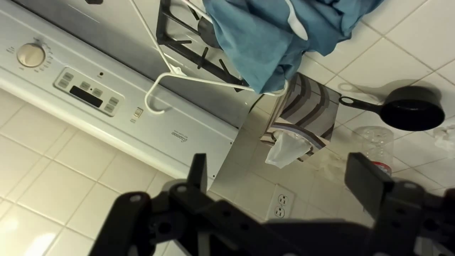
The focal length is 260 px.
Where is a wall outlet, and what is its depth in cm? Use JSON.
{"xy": [280, 204], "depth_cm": 76.5}
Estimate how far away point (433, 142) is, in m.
0.571
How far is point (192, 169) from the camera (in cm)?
13.3
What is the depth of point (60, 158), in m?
0.611
